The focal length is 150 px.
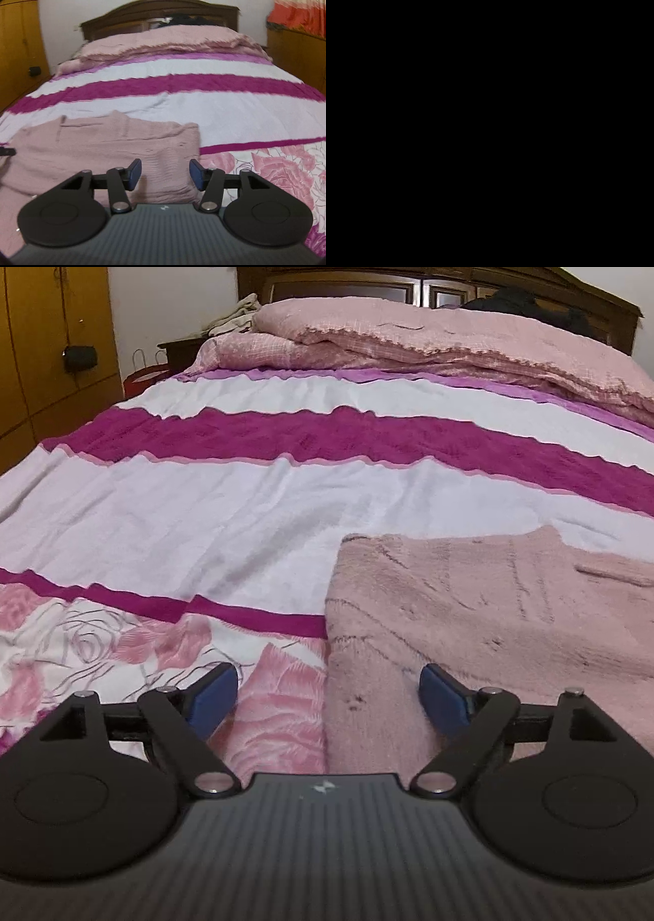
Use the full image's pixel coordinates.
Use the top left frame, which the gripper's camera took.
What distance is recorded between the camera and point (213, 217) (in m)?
0.048

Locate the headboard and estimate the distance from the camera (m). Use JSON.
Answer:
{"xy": [159, 12], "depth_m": 1.517}

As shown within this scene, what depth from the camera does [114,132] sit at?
0.261 metres

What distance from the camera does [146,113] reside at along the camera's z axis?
31.4cm

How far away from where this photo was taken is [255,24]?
145.5 centimetres

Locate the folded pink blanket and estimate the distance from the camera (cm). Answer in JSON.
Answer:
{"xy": [163, 40], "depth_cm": 92.8}

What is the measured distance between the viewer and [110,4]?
1.472m

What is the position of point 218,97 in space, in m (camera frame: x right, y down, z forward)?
(0.131, -0.065, 0.354)

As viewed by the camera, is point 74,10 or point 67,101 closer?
point 67,101

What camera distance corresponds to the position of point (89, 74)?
75.6 cm

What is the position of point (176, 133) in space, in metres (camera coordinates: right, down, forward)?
(0.017, 0.013, 0.231)

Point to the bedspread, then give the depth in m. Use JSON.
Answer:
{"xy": [224, 114], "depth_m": 0.291}

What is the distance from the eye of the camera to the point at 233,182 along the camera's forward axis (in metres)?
0.082

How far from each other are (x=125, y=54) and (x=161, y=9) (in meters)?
1.165

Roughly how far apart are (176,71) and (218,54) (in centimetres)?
45.4

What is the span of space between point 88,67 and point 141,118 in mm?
893

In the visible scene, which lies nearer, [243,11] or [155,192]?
[155,192]

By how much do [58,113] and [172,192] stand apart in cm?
41.2

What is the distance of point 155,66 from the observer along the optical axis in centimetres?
67.1
